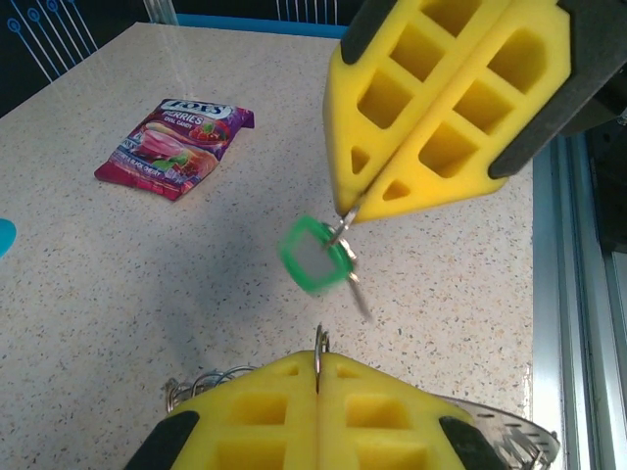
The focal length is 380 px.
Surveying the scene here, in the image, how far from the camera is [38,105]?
1.832 ft

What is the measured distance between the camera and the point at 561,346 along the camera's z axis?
286 mm

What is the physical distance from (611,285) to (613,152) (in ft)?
0.462

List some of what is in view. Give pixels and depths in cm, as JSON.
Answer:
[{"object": "green key", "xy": [313, 257], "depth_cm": 10.6}]

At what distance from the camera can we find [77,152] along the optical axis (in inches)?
18.83

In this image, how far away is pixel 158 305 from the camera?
1.079 ft

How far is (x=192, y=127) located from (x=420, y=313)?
1.069 feet

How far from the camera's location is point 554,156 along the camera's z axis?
1.375 feet

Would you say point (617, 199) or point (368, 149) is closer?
point (368, 149)

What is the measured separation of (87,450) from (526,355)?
31.8 centimetres

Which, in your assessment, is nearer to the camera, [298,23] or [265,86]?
[265,86]

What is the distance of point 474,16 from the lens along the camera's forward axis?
0.079 metres

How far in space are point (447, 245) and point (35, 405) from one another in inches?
13.99

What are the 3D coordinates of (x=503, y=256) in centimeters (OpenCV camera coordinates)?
(16.7, 1.9, 33.4)

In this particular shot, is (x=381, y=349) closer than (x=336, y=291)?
Yes

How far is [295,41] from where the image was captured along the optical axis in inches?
24.72

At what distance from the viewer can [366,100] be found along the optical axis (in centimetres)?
9.6

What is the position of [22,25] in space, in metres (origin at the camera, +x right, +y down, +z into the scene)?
(-0.421, -0.302, 0.547)
